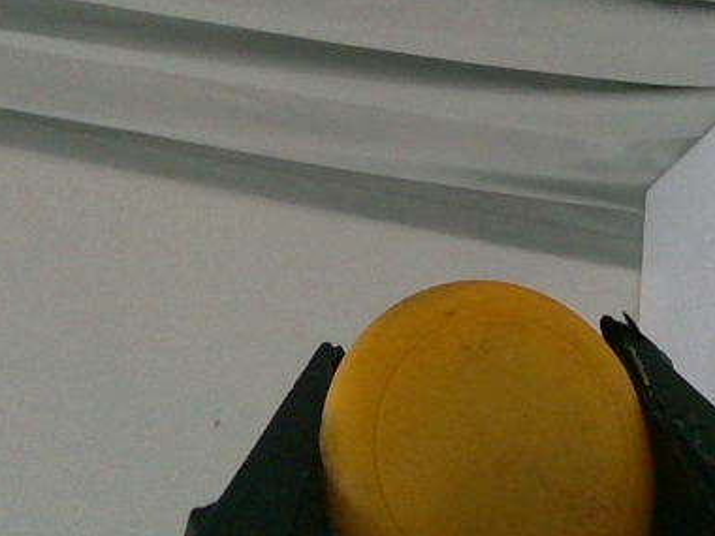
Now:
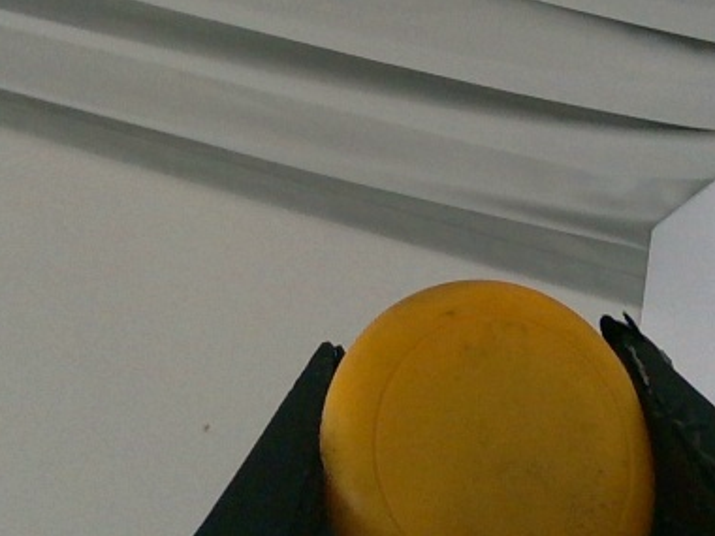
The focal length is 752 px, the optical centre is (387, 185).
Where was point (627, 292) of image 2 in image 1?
[624, 255]
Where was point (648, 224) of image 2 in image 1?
[642, 187]
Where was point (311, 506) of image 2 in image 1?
on the gripper
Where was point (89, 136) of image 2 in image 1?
[77, 145]
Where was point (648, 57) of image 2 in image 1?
[623, 19]
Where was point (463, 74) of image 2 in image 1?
[442, 51]
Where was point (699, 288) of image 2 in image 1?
[694, 245]
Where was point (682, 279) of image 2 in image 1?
[677, 238]
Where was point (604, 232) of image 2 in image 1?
[598, 198]
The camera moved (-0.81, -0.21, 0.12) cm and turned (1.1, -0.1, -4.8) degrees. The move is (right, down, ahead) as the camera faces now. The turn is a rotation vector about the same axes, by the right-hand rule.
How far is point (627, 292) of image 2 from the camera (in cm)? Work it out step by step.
Match in image 1: (624, 255)
Lens distortion: small
Corrected for the turn = (624, 255) rotated by (-1.1, 0.1, 4.8) degrees = (619, 289)
Disparity in x = 619 - 627 = -8 px, too small to triangulate
Depth ≈ 83.8 cm
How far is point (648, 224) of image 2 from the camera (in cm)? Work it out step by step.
Match in image 1: (642, 187)
Lens distortion: small
Corrected for the turn = (642, 187) rotated by (-1.1, 0.1, 4.8) degrees = (642, 223)
Disparity in x = 642 - 648 = -6 px, too small to triangulate
Depth ≈ 82.0 cm
